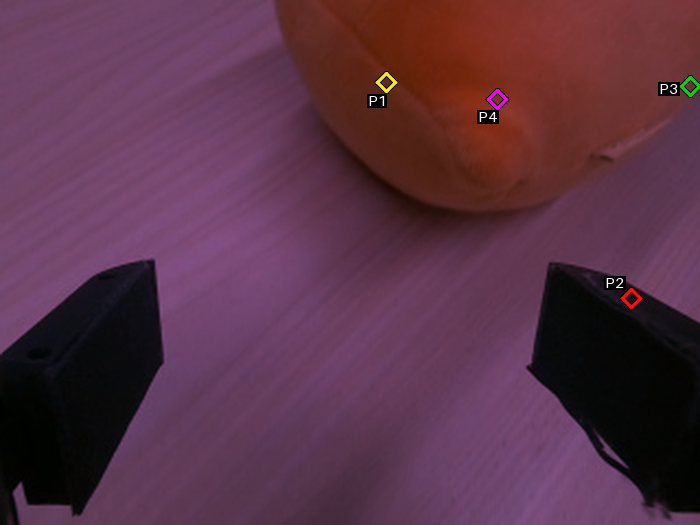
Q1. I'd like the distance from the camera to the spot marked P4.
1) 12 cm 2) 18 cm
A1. 1) 12 cm

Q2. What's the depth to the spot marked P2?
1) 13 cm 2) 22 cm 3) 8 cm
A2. 3) 8 cm

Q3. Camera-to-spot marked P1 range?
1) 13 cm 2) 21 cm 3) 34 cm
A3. 1) 13 cm

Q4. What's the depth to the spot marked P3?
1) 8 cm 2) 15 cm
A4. 2) 15 cm

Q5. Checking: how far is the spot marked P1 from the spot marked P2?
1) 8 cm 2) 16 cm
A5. 1) 8 cm

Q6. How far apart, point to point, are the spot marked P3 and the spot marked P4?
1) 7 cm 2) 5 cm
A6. 1) 7 cm

